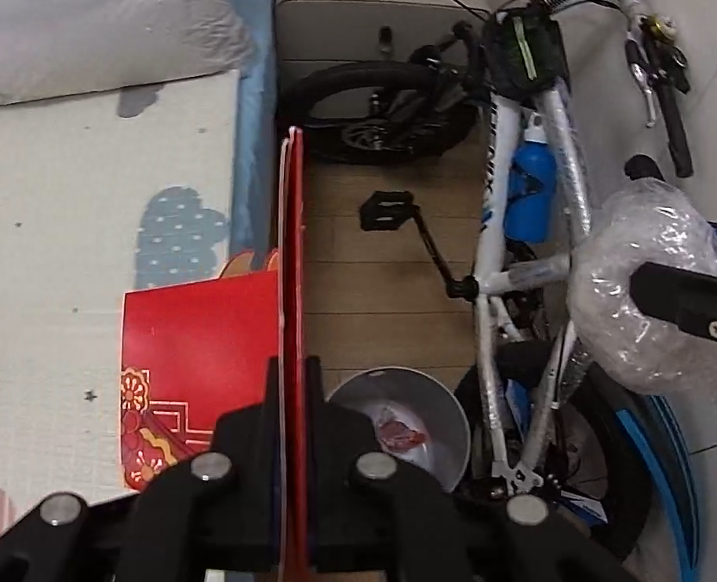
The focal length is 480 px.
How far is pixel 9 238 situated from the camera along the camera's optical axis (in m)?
0.473

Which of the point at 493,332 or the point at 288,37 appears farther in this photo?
the point at 288,37

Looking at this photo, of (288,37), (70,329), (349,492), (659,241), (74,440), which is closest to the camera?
(349,492)

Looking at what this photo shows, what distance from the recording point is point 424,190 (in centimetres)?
116.2

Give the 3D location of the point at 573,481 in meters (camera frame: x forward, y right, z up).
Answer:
(0.701, 0.363, -0.318)

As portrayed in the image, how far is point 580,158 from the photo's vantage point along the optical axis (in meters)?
0.583

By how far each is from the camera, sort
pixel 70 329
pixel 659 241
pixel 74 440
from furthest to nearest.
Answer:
1. pixel 70 329
2. pixel 74 440
3. pixel 659 241

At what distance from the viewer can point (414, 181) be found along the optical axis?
1.170 m

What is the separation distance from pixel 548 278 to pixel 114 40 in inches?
26.56

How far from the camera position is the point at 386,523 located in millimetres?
74

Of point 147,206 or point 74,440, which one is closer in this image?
point 74,440

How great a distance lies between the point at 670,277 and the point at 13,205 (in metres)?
0.658

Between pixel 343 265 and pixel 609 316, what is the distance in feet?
2.998

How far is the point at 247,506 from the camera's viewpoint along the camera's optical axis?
2.95 inches

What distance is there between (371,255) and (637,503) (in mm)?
748

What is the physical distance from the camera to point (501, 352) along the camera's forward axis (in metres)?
0.728

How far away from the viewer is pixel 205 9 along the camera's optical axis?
0.539 m

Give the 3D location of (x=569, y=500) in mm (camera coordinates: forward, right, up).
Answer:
(613, 317, -307)

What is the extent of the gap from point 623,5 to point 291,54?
639 millimetres

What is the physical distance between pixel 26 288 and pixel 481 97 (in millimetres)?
730

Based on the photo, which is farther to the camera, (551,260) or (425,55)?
(425,55)

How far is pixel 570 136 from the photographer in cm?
58.5

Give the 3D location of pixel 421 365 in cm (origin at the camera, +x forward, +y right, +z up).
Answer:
(97.0, 13.0, -15.2)
